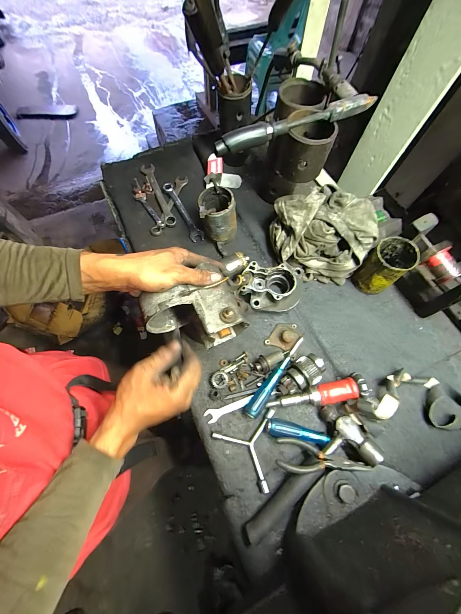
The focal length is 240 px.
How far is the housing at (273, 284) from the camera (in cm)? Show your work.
Edge pixels: (238, 287), (302, 287)
Real span across the line of sight ~ 13.5 cm
Span in the image = 302 - 238 = 64 px
Depth = focal length * real span / span in the image = 240 * 13.5 / 64 = 50.6 cm
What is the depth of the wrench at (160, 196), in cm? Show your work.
Edge pixels: (144, 166), (172, 227)
Real span across the line of sight ~ 18.1 cm
Span in the image = sqrt((172 - 144)**2 + (227 - 166)**2) = 67 px
Depth = focal length * real span / span in the image = 240 * 18.1 / 67 = 64.8 cm
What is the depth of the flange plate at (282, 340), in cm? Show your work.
Edge pixels: (294, 324), (277, 349)
Real span across the line of sight ~ 6.4 cm
Span in the image = sqrt((294 - 277)**2 + (349 - 324)**2) = 30 px
Depth = focal length * real span / span in the image = 240 * 6.4 / 30 = 51.2 cm
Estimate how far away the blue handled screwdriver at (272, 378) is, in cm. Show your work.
Edge pixels: (303, 338), (247, 416)
Real span across the line of sight ~ 18.2 cm
Span in the image = sqrt((303 - 247)**2 + (416 - 338)**2) = 96 px
Depth = focal length * real span / span in the image = 240 * 18.2 / 96 = 45.5 cm
